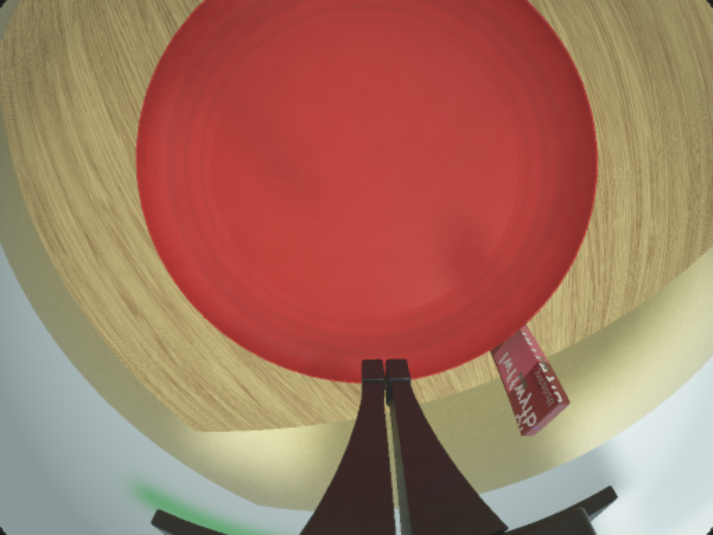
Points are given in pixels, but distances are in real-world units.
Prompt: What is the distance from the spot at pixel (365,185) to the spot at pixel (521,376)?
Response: about 16 centimeters

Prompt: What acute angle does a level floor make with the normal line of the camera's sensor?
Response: about 62 deg

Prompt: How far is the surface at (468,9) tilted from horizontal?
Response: about 28 deg

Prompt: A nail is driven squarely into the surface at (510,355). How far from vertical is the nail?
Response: about 90 deg

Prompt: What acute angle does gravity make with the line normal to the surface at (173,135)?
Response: about 32 deg

